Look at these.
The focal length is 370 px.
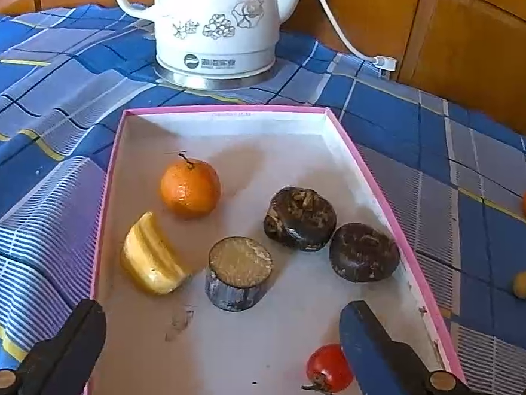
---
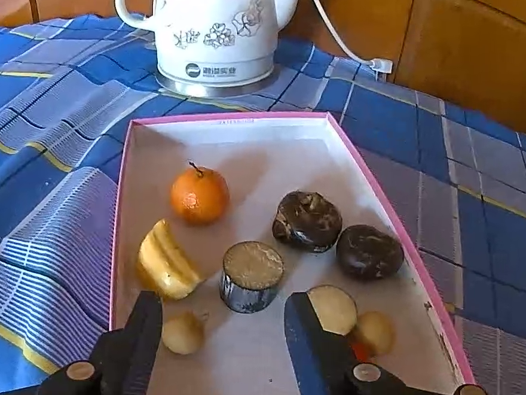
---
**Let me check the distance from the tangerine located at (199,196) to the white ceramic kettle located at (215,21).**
21.1 cm

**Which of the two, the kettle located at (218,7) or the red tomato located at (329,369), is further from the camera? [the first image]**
The kettle

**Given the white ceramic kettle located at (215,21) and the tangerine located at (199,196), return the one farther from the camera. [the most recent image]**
The white ceramic kettle

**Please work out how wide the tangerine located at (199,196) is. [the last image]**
4.0 cm

